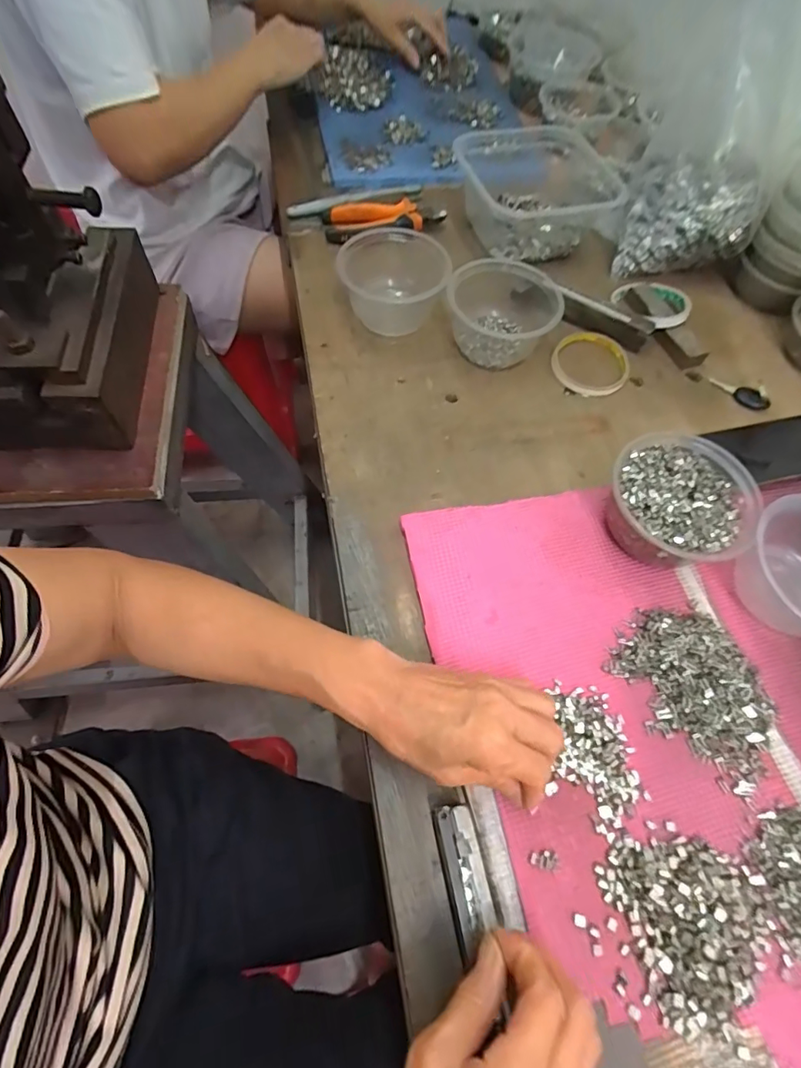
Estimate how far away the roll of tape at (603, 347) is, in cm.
54.8
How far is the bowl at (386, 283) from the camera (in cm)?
53.9
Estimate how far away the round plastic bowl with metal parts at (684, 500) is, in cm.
41.7
